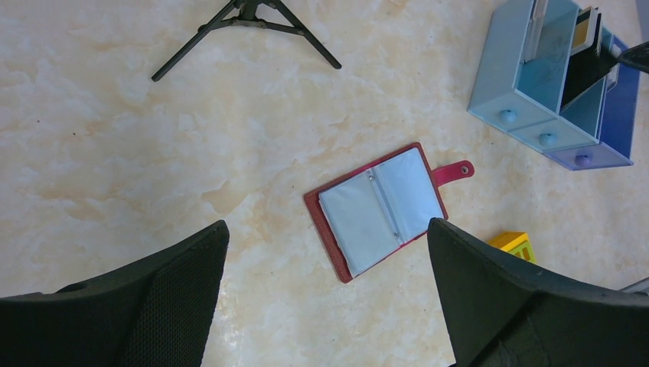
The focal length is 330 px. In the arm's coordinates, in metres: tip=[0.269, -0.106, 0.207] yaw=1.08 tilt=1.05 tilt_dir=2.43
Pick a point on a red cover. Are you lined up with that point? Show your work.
Red cover: at (456, 171)
Spot straight below the gripper: (259, 228)
Gap right in the image ≈ 0.231 m
Gap up in the image ≈ 0.069 m
Image right, in the arm's axes = (cos(yaw), sin(yaw)) = (cos(1.08), sin(1.08)) = (0.471, 0.882)
Image up, in the arm's axes = (-sin(yaw), cos(yaw)) = (-0.882, 0.471)
Move = gap right × image right + gap up × image up = 0.231 × (0.471, 0.882) + 0.069 × (-0.882, 0.471) = (0.048, 0.236) m
New position = tip + move = (0.269, -0.106) + (0.048, 0.236) = (0.317, 0.130) m
Length of the move = √(0.048² + 0.236²) = 0.241 m
Lined up (within 0.02 m)? 0.241 ≥ 0.02, so no
